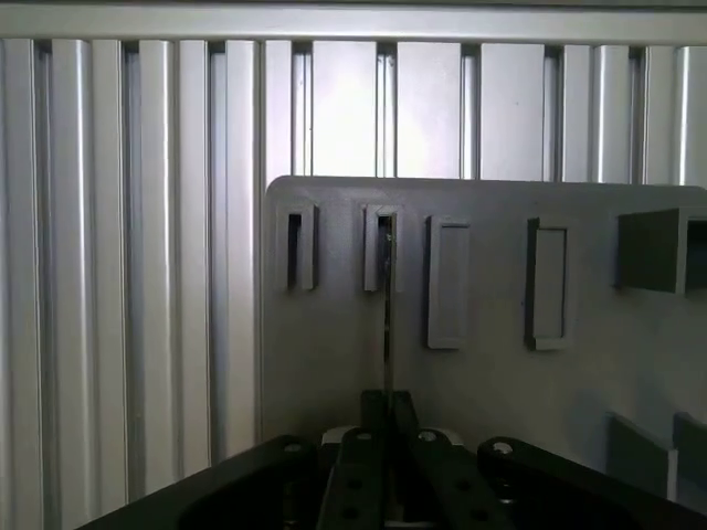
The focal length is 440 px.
Distance of the fixture tray seen at [333, 364] relative to the spot at pixel [422, 299]?
Around 0.050m, point to point.

Guess how far the fixture tray seen at [333, 364] is from the lens.
Estimated at 0.198m.

Tell me how far it is between the spot at pixel [172, 410] and the bench seen at [133, 287].
About 0.061m.

How far is the bench seen at [133, 287] from me, looking through this camera?
I'd estimate 0.205m.

Report the depth value at the spot at pixel [422, 299].
0.197m from the camera.

Between the spot at pixel [421, 305] and the spot at pixel [175, 413], how far is it?
About 0.126m apart.

Checking: how far is the spot at pixel [175, 413] from my camera right now?
It's 0.204m away.

